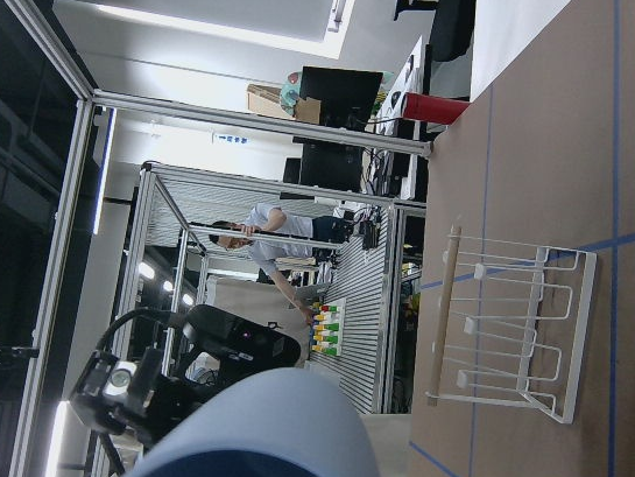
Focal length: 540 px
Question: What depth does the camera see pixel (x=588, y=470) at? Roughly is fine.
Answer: 64 cm

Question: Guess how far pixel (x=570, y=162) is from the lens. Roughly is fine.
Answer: 78 cm

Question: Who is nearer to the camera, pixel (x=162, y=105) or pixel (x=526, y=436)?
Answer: pixel (x=526, y=436)

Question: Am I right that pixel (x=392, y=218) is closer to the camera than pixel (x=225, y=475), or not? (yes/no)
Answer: no

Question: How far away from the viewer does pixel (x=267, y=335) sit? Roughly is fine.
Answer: 41 cm

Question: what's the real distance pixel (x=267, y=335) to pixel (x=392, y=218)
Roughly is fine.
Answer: 164 cm

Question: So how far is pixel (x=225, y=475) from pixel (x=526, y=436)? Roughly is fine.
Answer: 73 cm

